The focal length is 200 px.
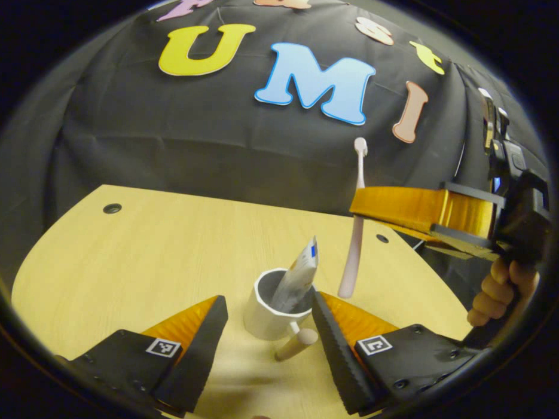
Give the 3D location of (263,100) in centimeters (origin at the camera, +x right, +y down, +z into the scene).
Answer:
(-4.5, -38.7, 50.8)

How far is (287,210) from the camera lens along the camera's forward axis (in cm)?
67.5

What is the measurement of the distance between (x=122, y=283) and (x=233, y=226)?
12.83 inches

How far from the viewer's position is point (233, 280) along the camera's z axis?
0.333 meters

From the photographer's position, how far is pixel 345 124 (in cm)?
58.2

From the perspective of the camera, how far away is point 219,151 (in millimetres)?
573

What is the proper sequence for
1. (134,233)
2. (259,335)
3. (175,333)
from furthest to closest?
(134,233) → (259,335) → (175,333)

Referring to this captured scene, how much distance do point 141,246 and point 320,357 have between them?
426mm

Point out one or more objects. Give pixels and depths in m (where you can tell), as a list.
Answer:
- pale pink toothbrush (356, 247)
- toothpaste tube (298, 275): 0.202 m
- white cup (262, 319): 0.207 m
- wooden handle (298, 345): 0.169 m
- light wooden desktop (139, 252): 0.312 m

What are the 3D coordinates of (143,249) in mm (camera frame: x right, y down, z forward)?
(-287, 94, 324)

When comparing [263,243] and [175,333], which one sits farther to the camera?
[263,243]

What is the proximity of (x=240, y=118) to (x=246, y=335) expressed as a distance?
622mm

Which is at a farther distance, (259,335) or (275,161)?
(275,161)

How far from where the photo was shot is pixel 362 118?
57.6cm

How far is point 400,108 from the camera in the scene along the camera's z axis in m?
0.546

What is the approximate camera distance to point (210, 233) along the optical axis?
0.444 meters

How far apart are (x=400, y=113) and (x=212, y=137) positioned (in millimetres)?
719

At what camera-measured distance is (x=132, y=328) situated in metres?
0.167
